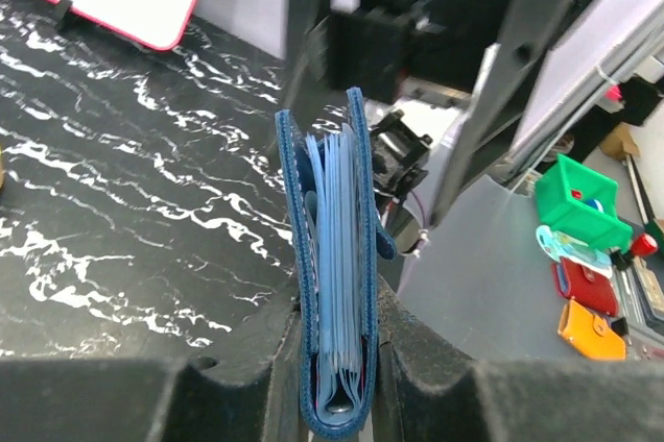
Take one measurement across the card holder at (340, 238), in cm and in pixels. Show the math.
Real size ≈ 6.9 cm
Edge pixels: (331, 136), (357, 430)
Apparent size = sqrt((357 - 331)^2 + (430 - 136)^2) = 295 px
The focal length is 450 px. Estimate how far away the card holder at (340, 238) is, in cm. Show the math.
Distance = focal length * real size / apparent size = 450 * 6.9 / 295 = 10.5 cm
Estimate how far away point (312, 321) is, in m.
0.10
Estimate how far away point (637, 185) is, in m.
3.06
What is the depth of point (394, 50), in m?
0.23
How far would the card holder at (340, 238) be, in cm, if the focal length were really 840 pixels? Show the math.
Distance = focal length * real size / apparent size = 840 * 6.9 / 295 = 19.6 cm
